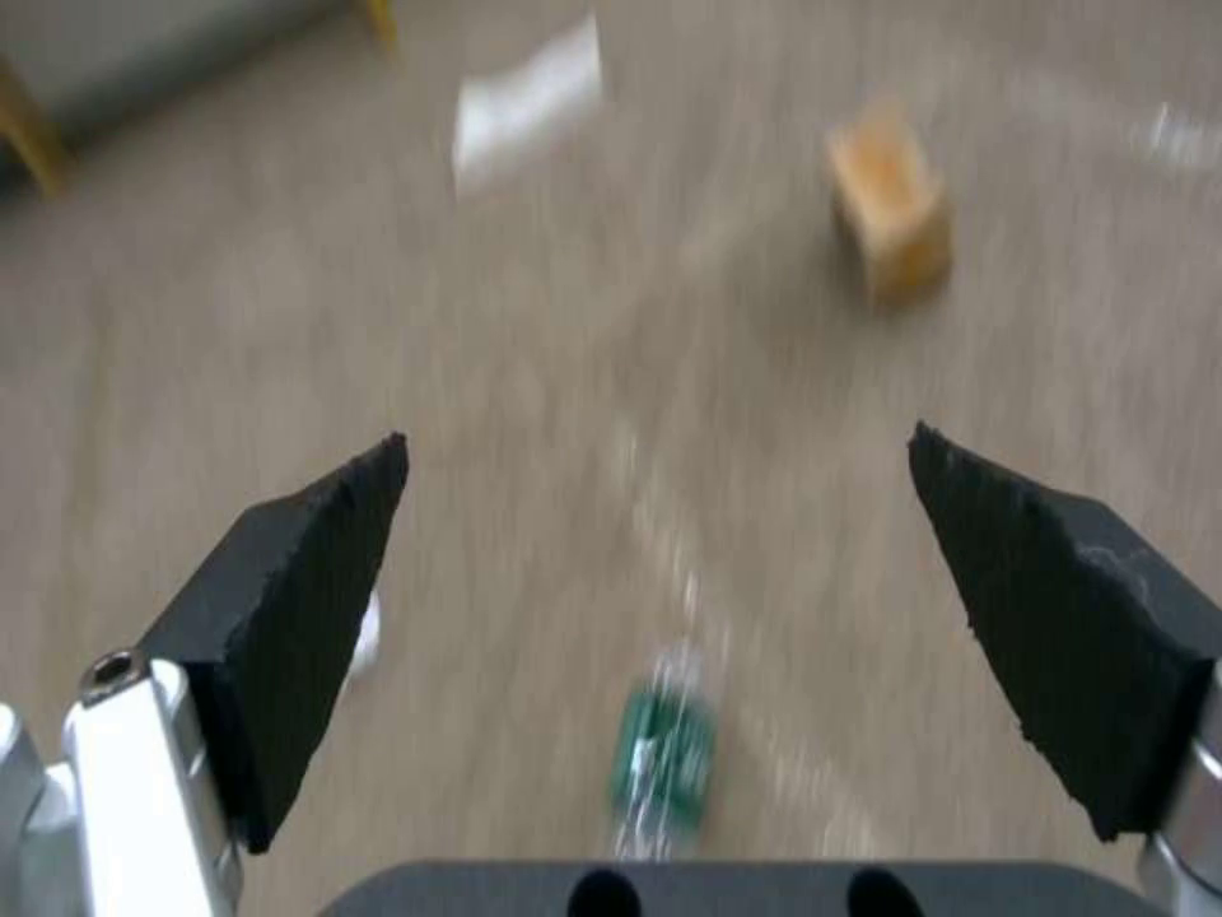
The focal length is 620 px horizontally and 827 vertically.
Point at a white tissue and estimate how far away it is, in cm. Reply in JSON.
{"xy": [530, 102], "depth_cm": 89.6}
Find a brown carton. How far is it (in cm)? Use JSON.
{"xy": [892, 217], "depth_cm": 54.2}
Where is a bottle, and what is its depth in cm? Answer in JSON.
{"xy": [663, 758], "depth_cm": 37.7}
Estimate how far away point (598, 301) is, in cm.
66.2
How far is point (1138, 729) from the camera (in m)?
0.08
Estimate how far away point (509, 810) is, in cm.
43.2
